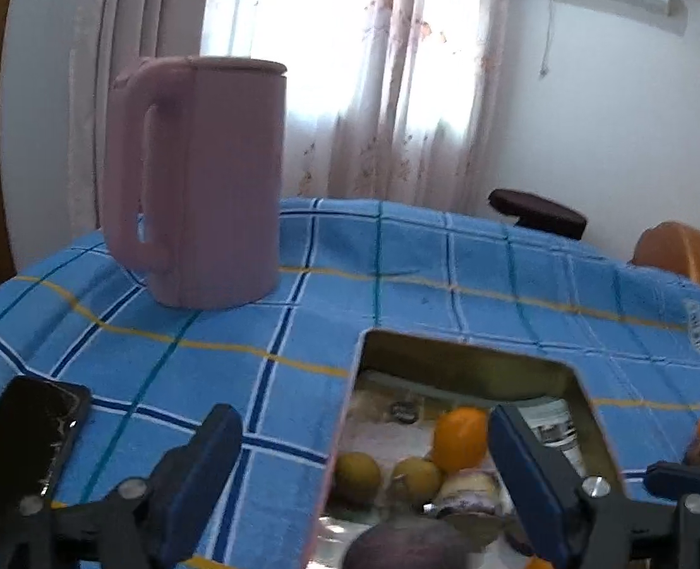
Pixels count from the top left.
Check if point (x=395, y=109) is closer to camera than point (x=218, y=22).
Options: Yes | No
No
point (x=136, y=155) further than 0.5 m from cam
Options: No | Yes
No
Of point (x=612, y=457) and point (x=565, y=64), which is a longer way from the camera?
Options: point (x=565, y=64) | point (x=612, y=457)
point (x=565, y=64)
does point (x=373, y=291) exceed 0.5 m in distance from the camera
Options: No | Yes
No
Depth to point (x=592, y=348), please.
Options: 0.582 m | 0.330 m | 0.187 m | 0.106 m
0.330 m
